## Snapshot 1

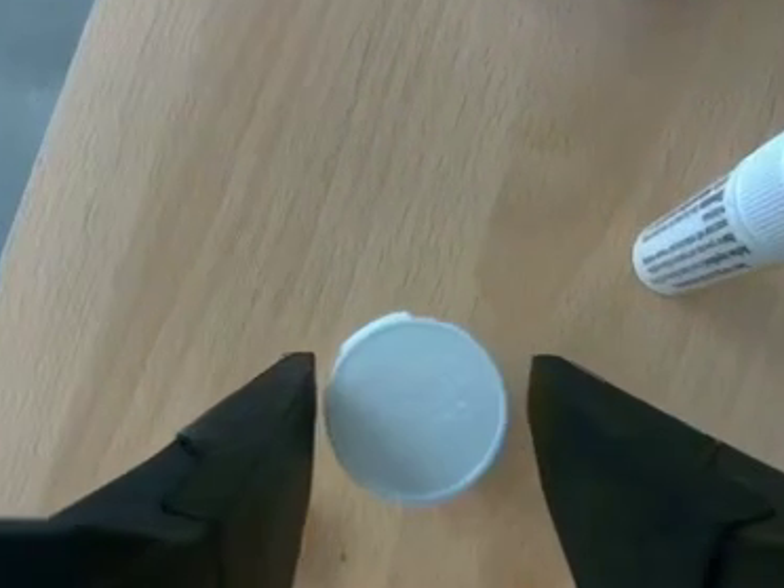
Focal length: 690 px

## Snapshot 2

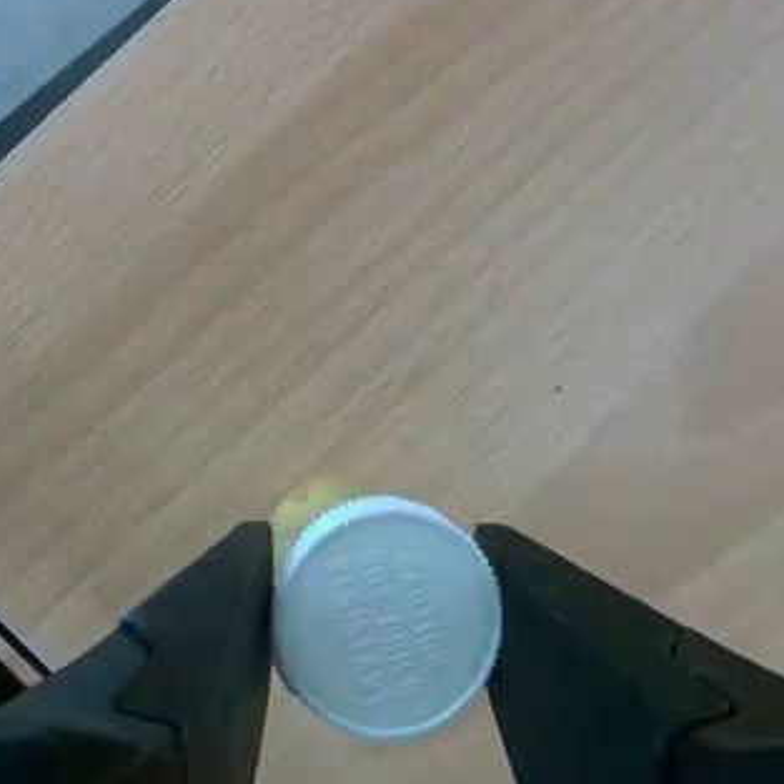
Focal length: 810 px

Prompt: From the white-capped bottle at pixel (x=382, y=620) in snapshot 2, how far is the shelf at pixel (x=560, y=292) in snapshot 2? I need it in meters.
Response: It comes to 0.092 m.

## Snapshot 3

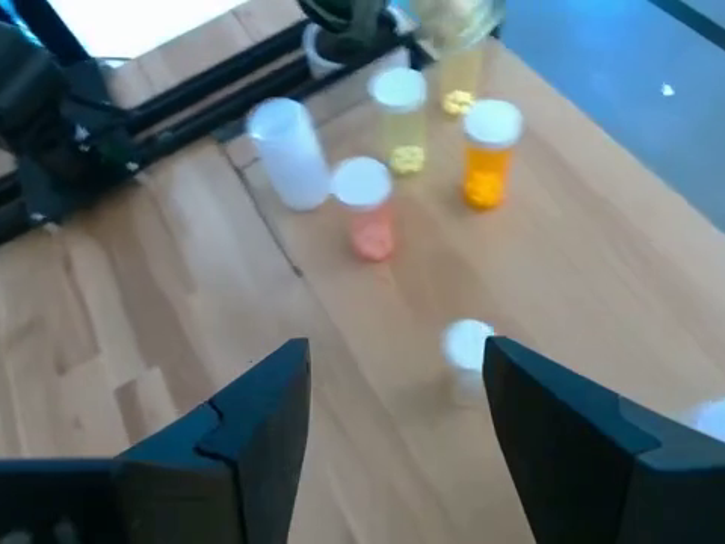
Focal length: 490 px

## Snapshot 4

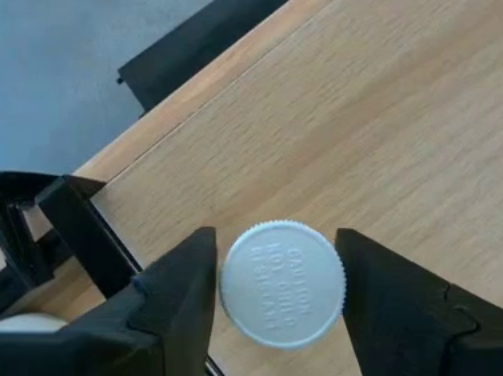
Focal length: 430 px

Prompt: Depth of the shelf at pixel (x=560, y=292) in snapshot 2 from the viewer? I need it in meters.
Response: About 0.157 m from the camera.

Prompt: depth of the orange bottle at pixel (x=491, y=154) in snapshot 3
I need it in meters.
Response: I'd estimate 0.232 m.

